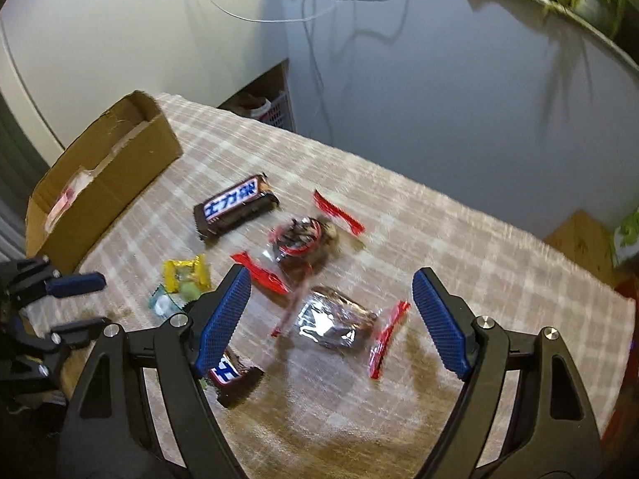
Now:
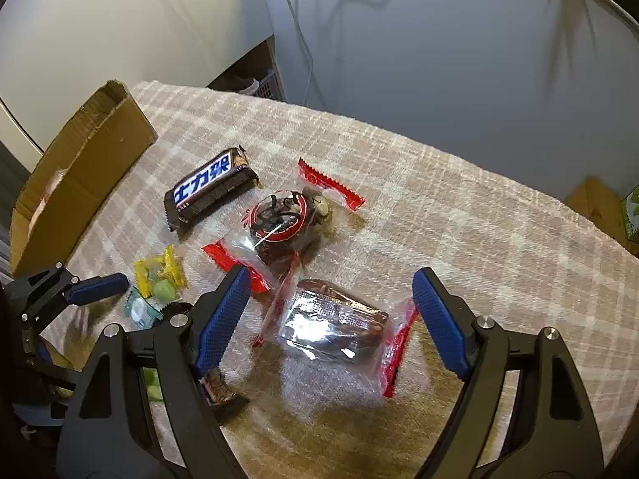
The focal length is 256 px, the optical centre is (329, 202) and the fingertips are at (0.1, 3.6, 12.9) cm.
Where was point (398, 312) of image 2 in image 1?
[385, 315]
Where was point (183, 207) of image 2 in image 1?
[213, 220]
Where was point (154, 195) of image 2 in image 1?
[181, 206]
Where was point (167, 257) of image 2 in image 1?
[198, 262]
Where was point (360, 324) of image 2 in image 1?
[357, 320]
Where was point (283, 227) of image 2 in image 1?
[301, 245]
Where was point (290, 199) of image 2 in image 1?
[308, 224]
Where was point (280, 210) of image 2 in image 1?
[299, 231]
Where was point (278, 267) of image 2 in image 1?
[294, 276]
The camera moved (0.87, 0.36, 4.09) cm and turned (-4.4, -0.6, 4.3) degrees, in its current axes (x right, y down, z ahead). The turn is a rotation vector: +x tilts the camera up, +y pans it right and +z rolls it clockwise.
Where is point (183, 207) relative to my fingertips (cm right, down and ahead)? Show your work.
Same point in image 1: (213, 220)
Lens distortion: too large to triangulate
Depth ≈ 15.7 cm
Right of the camera ≈ -10.2 cm
Down from the camera ≈ 0.3 cm
From the fingertips = (right, down, depth) − fingertips = (-10.2, 0.3, 15.7) − (0.1, 3.6, 12.9) = (-10.3, -3.3, 2.8) cm
Would the fingertips close on that exact spot? no
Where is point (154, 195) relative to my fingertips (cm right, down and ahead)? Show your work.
Same point in image 1: (181, 206)
Lens distortion: too large to triangulate
Depth ≈ 18.9 cm
Right of the camera ≈ -15.6 cm
Down from the camera ≈ -0.6 cm
From the fingertips = (right, down, depth) − fingertips = (-15.6, -0.6, 18.9) − (0.1, 3.6, 12.9) = (-15.7, -4.2, 6.0) cm
Would the fingertips close on that exact spot? no
